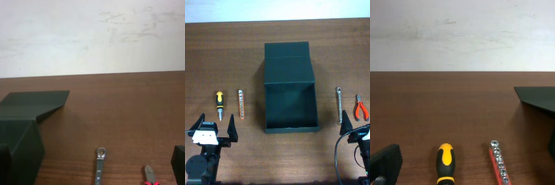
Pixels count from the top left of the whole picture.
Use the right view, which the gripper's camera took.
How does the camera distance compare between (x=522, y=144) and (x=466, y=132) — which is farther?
(x=466, y=132)

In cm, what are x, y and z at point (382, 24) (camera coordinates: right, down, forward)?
(-25.2, -21.7, 56.1)

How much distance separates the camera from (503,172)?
0.25m

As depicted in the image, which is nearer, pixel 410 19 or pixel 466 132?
pixel 466 132

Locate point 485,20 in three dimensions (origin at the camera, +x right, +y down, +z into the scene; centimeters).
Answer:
(7.7, -23.8, 54.7)

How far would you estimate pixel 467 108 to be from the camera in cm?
43.5

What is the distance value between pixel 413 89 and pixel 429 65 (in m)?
0.14

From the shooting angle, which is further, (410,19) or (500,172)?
(410,19)

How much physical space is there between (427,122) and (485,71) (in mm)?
333

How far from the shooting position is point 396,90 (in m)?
0.52

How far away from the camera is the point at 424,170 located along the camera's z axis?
0.28 meters

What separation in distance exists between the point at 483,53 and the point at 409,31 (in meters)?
0.26

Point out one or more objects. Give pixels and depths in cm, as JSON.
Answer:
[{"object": "wall", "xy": [470, 30], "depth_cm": 56.5}]

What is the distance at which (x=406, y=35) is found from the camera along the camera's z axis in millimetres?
578

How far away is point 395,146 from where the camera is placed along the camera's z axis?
95 mm

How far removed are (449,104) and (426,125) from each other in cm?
9.4

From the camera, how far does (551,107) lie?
38.7 cm

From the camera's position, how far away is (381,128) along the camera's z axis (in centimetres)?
38.0
